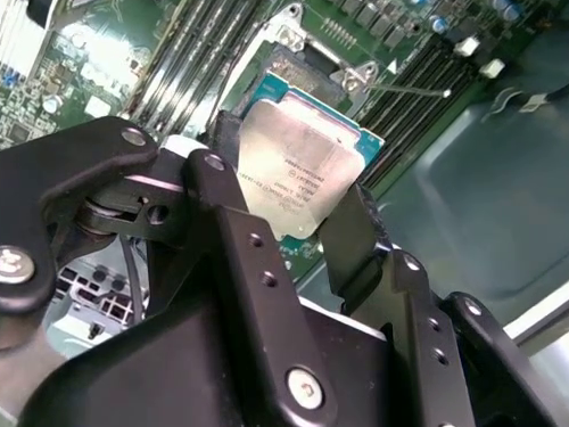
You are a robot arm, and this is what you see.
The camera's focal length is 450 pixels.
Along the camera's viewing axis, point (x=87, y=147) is 0.093 m out.
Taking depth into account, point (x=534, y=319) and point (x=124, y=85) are 0.239 m apart.
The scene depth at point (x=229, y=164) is 0.116 m.
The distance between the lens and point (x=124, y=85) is 0.264 m.
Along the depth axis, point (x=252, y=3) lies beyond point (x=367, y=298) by 0.116 m.
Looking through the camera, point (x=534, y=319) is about 0.166 m away.
